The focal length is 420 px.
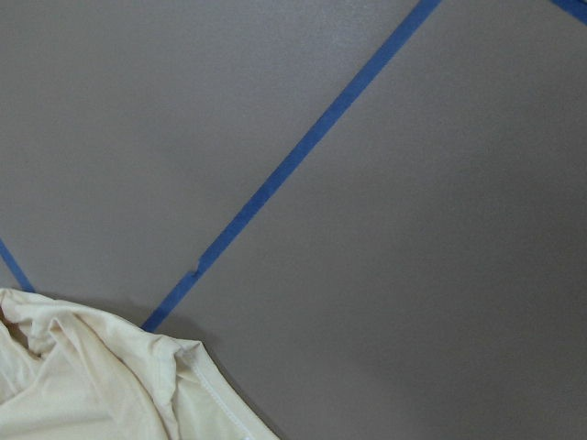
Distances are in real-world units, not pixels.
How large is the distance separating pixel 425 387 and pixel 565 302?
0.086 meters

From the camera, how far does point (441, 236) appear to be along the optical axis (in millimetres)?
237

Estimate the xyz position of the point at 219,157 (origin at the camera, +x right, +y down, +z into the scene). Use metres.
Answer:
(-0.051, -0.042, 0.290)

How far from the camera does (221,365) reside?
28.5 cm

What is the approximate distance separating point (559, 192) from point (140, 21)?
0.306 metres

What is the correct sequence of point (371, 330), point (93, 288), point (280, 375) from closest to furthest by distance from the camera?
point (371, 330) < point (280, 375) < point (93, 288)

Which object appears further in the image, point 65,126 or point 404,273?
point 65,126

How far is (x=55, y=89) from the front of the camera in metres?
0.353

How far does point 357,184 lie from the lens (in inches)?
10.07

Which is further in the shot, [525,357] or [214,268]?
[214,268]

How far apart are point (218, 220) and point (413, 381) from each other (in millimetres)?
157

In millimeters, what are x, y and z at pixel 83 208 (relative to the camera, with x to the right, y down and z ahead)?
(-167, -8, 334)

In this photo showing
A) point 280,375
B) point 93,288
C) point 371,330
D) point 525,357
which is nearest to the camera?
point 525,357

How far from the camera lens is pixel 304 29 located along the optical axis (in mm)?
273

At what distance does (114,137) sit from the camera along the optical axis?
0.325 metres

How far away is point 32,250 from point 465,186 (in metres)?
0.340

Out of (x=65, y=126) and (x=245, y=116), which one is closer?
(x=245, y=116)

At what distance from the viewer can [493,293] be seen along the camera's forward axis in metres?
0.227

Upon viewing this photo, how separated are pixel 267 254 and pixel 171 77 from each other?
14.8 cm

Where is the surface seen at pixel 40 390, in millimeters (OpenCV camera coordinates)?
(-203, 138, 338)

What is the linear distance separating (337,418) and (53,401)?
0.755ft

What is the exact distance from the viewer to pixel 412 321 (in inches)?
9.50

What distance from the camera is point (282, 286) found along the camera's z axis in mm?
270
